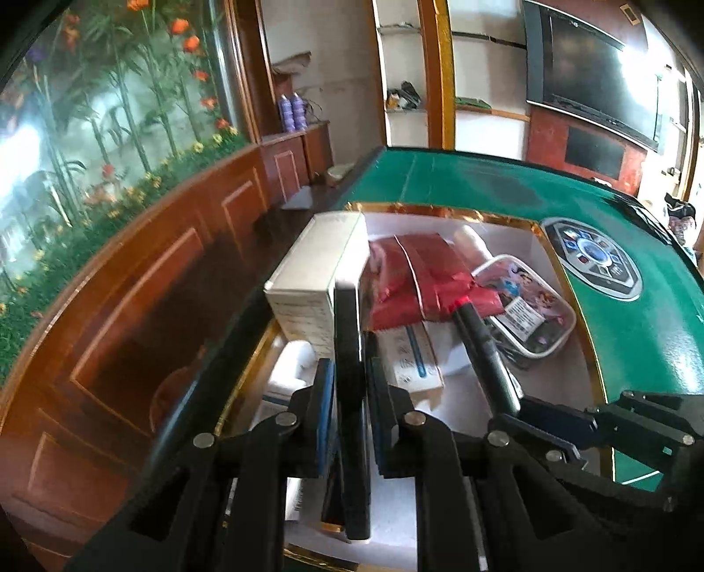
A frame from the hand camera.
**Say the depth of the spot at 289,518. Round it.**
10 cm

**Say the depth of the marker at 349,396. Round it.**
11 cm

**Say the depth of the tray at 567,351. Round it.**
16 cm

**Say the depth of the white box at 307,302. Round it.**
15 cm

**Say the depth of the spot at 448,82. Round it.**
106 cm

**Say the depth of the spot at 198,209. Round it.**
84 cm

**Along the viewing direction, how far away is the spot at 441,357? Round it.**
16 cm

